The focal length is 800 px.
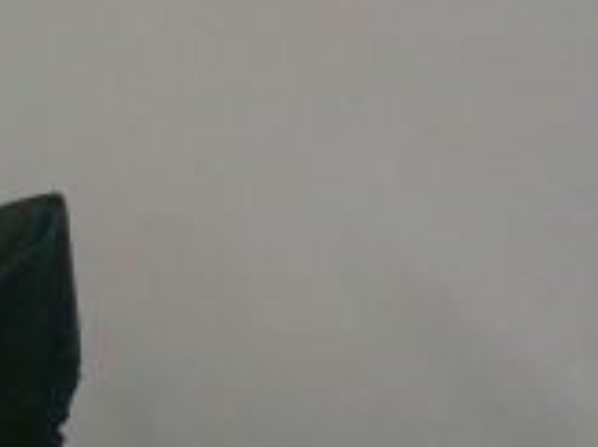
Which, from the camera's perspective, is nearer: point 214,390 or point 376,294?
point 214,390

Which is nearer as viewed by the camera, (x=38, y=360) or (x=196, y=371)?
(x=38, y=360)

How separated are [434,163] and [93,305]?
10.0 cm

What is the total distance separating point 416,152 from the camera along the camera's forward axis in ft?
0.719

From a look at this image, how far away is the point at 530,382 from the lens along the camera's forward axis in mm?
181

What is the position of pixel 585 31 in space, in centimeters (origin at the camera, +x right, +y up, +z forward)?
(10.1, 6.8, 27.6)

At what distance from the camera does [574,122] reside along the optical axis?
0.242 meters

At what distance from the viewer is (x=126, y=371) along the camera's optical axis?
0.162 metres

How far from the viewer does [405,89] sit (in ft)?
0.771

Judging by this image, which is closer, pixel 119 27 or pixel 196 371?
pixel 196 371

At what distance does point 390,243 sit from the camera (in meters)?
0.197

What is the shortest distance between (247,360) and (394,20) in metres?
0.135

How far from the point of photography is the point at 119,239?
18.1 cm

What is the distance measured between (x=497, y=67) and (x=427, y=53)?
0.024 meters

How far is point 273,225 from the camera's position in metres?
0.193

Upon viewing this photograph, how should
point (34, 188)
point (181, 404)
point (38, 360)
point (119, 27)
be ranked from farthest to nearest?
point (119, 27), point (34, 188), point (181, 404), point (38, 360)

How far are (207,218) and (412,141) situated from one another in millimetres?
66

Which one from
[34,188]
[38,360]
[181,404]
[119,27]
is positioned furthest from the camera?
[119,27]

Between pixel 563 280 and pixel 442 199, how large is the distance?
0.037 m

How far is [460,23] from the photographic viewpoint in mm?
262

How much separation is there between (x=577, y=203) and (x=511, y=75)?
0.053 metres

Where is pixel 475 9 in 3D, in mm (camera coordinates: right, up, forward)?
(61, 74, 270)

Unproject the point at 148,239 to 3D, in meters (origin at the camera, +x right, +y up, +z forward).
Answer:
(-0.034, -0.004, 0.183)
